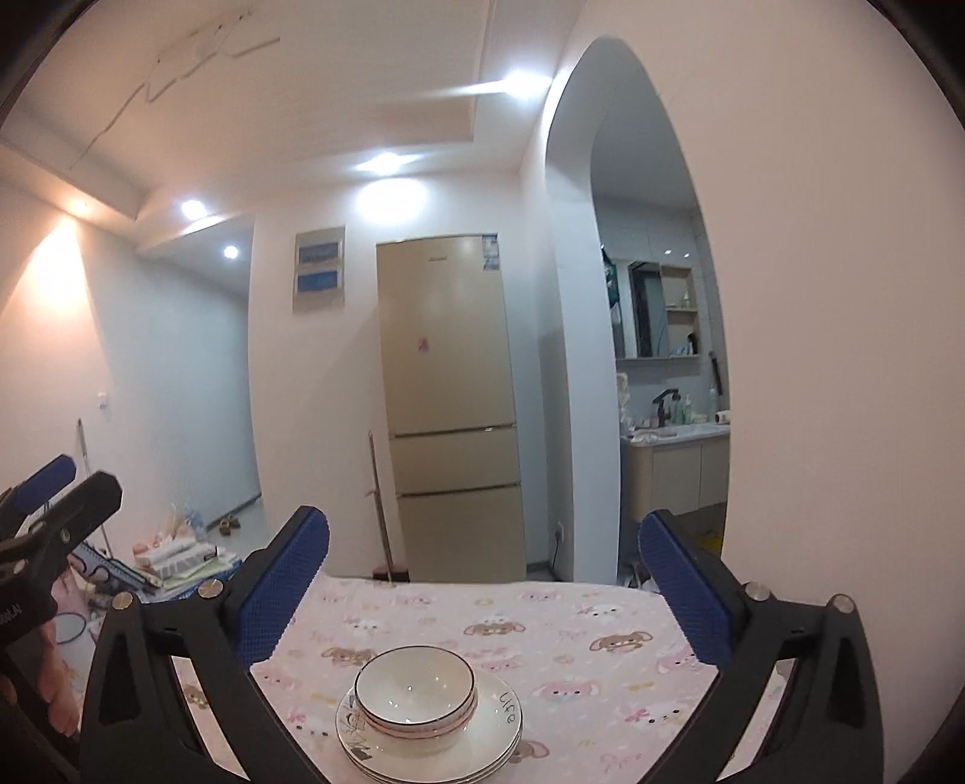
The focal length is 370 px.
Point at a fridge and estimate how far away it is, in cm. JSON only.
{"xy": [450, 409], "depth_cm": 146.5}
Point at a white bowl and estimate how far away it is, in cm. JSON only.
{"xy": [417, 687], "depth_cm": 28.3}
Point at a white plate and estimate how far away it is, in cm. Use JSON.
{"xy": [497, 714], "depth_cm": 30.9}
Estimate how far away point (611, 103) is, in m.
1.21
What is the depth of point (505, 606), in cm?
58.2
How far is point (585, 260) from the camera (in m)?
1.58
